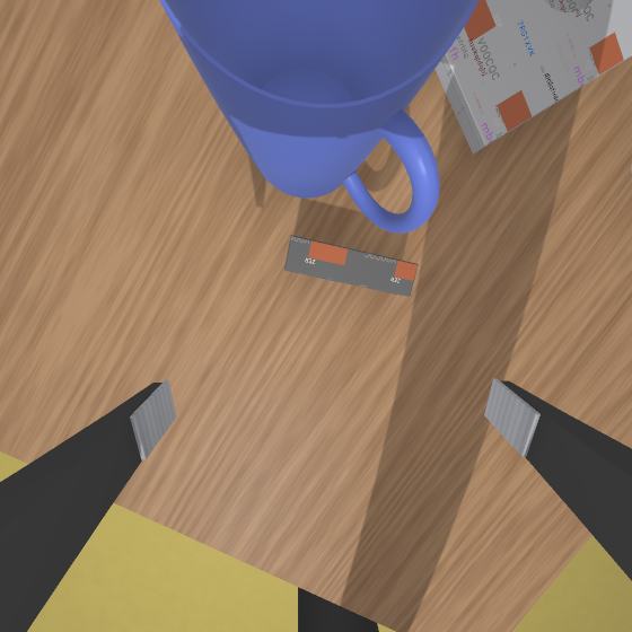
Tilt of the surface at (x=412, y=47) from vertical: 4 degrees
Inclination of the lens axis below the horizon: 81 degrees
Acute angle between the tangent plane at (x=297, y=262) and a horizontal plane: 0 degrees
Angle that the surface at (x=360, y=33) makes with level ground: 85 degrees
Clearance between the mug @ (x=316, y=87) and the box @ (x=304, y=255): 1.5 centimeters
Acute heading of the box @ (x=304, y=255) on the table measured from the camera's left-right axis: 12 degrees
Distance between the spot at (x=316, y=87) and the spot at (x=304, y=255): 11.1 centimeters
